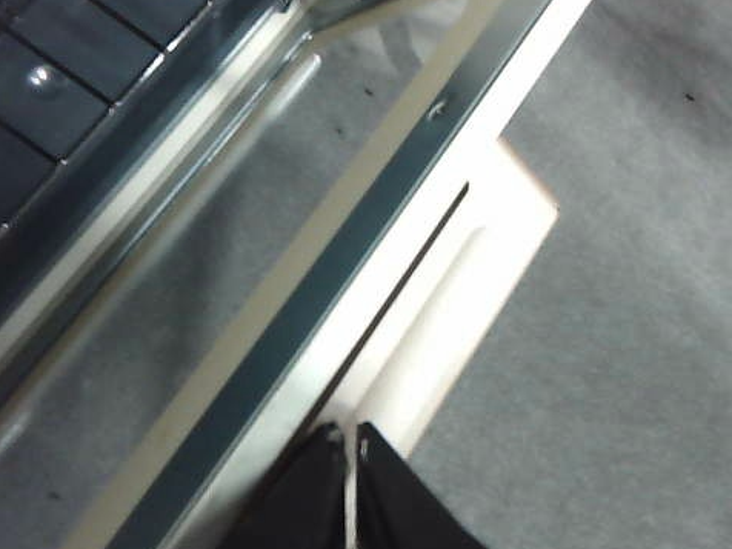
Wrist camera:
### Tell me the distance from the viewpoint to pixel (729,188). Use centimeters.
34.5

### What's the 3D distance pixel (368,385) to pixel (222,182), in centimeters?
20.0

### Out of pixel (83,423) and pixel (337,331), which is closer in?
pixel (337,331)

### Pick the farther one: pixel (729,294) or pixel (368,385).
pixel (729,294)

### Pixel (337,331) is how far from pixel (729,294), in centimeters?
28.6

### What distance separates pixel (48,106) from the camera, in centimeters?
26.9

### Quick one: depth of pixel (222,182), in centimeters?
30.1

